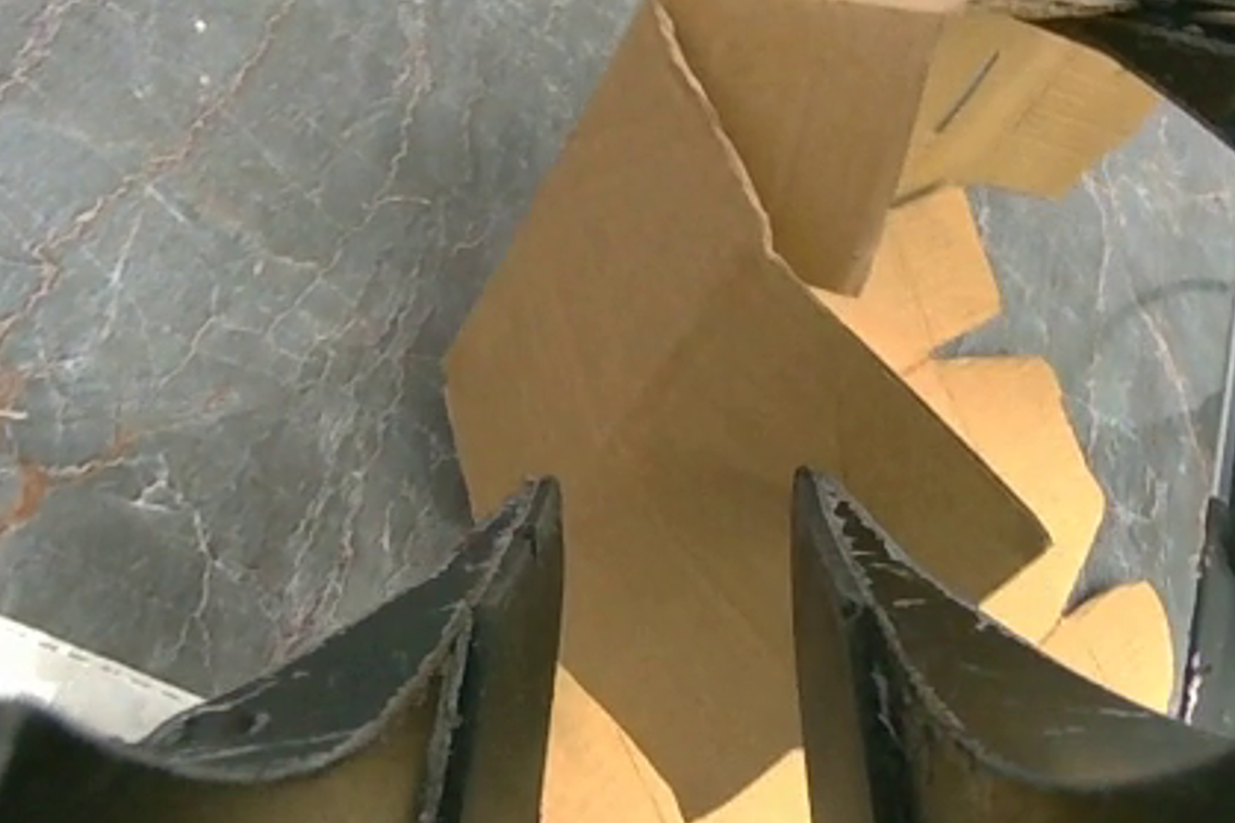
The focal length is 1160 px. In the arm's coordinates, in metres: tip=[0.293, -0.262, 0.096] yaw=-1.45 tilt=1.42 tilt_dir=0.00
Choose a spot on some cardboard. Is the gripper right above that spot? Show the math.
Cardboard: pixel (655, 355)
Where the gripper would land: (384, 655)
Error right in the picture: about 0.003 m
Error up in the picture: about 0.026 m
Picture right, in the arm's axes = (cos(yaw), sin(yaw)) = (cos(-1.45), sin(-1.45)) = (0.121, -0.993)
Picture up, in the arm's axes = (-sin(yaw), cos(yaw)) = (0.993, 0.121)
Move = error right * picture right + error up * picture up = 0.003 * (0.121, -0.993) + 0.026 * (0.993, 0.121) = (0.026, 0.000) m
Goal = tip + move = (0.293, -0.262) + (0.026, 0.000) = (0.319, -0.262) m
Length of the move = sqrt(0.026^2 + 0.000^2) = 0.026 m
Lined up (within 0.02 m)? 0.026 >= 0.02, so no
